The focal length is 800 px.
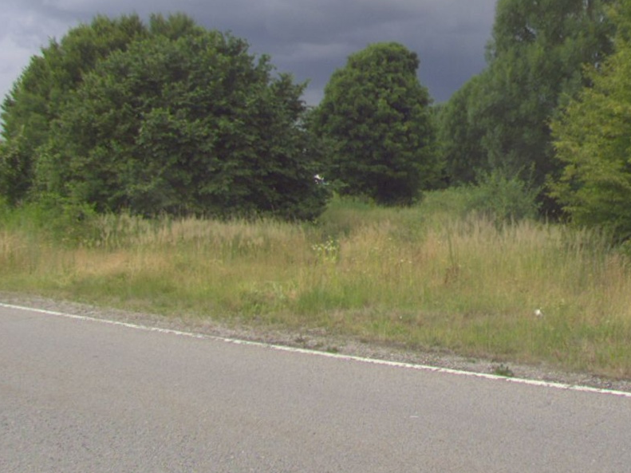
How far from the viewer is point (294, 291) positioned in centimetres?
1200

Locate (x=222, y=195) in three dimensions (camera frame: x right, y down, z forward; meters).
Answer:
(-2.66, -1.20, 23.61)

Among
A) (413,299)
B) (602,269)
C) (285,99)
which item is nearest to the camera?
(413,299)

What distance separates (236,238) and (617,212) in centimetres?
913

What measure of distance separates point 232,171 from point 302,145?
3037mm

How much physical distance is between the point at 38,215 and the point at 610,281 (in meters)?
18.3

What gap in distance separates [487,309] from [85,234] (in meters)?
14.3

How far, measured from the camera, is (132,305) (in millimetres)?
12111

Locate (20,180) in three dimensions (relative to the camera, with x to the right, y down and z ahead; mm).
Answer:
(-10812, -2047, 30452)

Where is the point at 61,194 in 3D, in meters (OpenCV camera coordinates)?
(-7.70, -1.28, 25.14)

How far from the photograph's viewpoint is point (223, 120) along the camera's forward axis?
23.8 meters

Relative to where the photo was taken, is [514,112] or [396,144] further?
[396,144]

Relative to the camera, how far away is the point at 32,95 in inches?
1295

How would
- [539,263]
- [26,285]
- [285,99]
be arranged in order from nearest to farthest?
1. [539,263]
2. [26,285]
3. [285,99]

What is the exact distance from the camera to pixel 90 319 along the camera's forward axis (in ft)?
34.8

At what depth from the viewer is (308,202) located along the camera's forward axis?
25.5 meters

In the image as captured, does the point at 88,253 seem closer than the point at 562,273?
No

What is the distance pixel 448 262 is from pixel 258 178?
1193 cm

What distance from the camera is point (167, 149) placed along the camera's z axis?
23.0m

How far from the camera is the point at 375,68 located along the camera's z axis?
48.3 meters

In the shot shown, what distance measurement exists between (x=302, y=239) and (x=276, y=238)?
1.15 m

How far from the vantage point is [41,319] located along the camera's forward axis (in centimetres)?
1033

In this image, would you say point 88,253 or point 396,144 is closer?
point 88,253
